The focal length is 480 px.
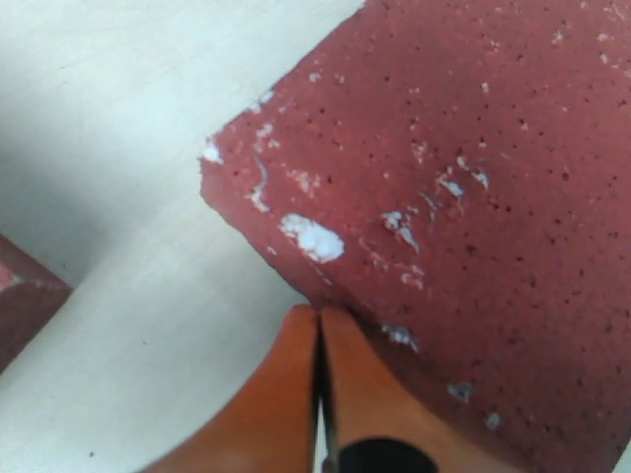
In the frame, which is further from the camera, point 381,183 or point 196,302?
point 196,302

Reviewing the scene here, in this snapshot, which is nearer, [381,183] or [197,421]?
[381,183]

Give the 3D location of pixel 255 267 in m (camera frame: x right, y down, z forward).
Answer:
(-0.019, 0.017, 0.156)

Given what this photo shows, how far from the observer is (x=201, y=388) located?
14.5 cm

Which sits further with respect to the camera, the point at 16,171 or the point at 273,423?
the point at 16,171

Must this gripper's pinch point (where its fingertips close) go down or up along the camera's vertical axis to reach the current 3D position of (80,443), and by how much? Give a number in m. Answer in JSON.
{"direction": "down", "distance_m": 0.032}

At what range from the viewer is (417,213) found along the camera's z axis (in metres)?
0.11

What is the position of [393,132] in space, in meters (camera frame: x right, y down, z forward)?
(0.019, -0.019, 0.114)

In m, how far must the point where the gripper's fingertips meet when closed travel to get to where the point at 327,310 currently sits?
0.01

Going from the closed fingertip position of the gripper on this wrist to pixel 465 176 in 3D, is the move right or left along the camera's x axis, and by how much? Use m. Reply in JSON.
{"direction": "right", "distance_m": 0.034}

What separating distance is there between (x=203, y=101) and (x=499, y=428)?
4.96 inches

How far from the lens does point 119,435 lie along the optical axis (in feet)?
0.45

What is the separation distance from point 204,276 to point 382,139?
2.88 inches

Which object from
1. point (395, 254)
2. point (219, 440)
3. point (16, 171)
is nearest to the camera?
point (219, 440)

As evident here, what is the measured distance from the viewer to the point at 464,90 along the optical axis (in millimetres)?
120

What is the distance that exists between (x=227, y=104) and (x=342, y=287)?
85 mm

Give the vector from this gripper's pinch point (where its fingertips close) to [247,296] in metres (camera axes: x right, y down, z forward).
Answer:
(-0.023, -0.006, 0.034)

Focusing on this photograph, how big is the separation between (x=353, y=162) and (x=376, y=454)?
65mm

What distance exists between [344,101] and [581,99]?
6.3 centimetres

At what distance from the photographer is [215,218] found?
156 mm

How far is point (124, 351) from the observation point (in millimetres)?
142

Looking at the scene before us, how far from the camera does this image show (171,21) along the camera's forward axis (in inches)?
6.45

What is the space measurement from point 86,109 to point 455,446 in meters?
0.14

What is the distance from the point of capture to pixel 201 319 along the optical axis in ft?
0.49

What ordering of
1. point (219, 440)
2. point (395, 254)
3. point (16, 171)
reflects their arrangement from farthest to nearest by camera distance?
point (16, 171) > point (395, 254) > point (219, 440)

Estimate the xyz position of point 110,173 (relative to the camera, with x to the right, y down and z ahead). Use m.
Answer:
(-0.062, -0.012, 0.150)

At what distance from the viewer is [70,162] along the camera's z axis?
0.15 meters
